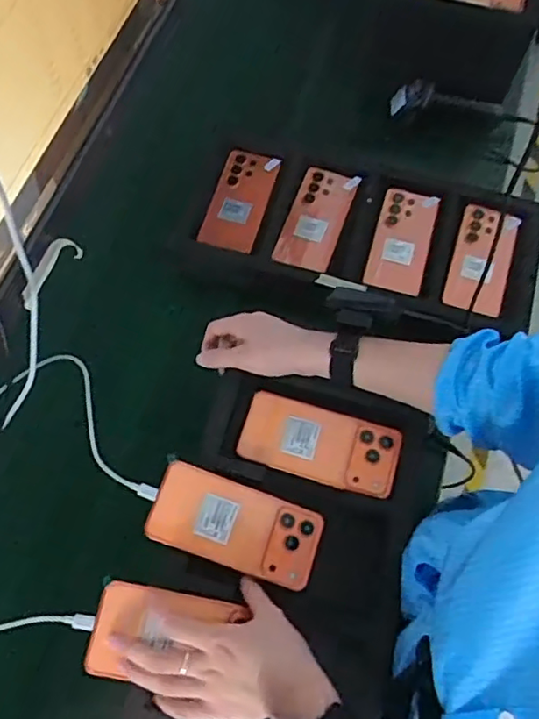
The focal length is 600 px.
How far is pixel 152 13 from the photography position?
417 millimetres

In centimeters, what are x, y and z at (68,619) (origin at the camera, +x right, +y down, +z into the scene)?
(-17.6, 22.8, 52.4)

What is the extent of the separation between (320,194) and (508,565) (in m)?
0.577

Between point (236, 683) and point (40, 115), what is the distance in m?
0.433

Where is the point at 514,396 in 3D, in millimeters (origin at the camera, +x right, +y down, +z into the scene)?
(199, 30, 488)

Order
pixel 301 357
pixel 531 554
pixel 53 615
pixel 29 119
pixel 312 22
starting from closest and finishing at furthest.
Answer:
pixel 29 119
pixel 531 554
pixel 53 615
pixel 301 357
pixel 312 22

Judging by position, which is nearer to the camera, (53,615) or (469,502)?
(53,615)

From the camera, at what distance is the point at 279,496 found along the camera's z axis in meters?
0.593

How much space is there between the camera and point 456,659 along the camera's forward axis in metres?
0.400

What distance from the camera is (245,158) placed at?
845mm

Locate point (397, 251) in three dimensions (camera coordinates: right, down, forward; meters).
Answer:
(0.169, -0.143, 0.795)

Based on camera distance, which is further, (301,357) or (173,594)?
(301,357)

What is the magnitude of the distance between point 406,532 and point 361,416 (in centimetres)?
12.4

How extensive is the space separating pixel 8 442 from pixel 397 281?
1.624 feet

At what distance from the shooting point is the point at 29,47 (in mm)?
300

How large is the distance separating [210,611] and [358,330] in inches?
11.66

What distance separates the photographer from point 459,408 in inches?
20.50

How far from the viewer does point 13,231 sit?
324 millimetres

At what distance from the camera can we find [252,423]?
61.9 cm

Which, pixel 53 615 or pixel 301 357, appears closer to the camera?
pixel 53 615

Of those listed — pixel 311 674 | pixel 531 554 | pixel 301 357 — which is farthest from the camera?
pixel 301 357

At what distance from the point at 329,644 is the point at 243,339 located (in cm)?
30.4

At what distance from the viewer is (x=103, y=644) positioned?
0.514 m
